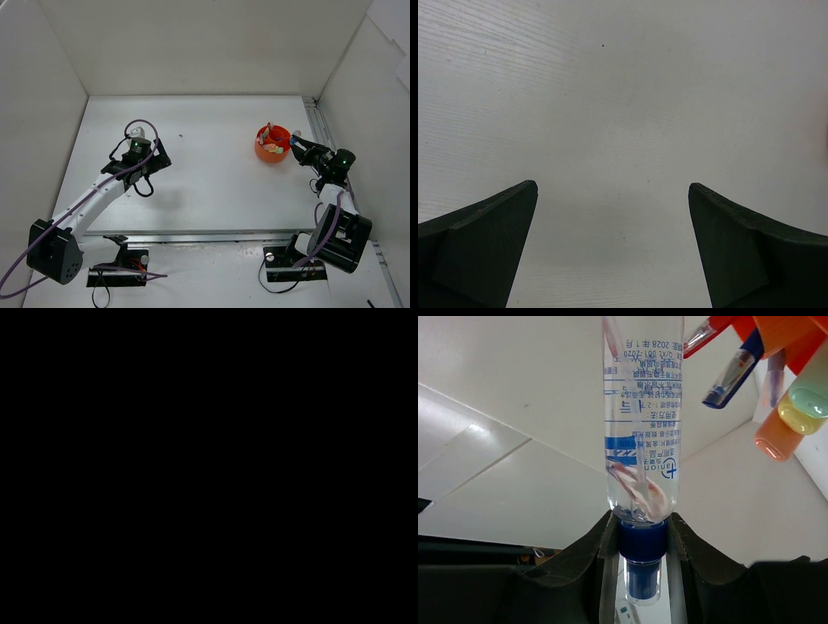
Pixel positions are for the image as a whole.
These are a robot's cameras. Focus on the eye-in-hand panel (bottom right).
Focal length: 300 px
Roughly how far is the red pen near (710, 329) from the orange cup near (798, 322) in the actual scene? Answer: Around 6.1 cm.
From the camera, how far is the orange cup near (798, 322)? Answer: About 14.9 cm.
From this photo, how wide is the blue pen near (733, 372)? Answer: 1.2 cm wide.
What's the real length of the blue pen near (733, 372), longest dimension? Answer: around 4.5 cm
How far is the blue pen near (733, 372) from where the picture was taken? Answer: Close to 15.8 cm.
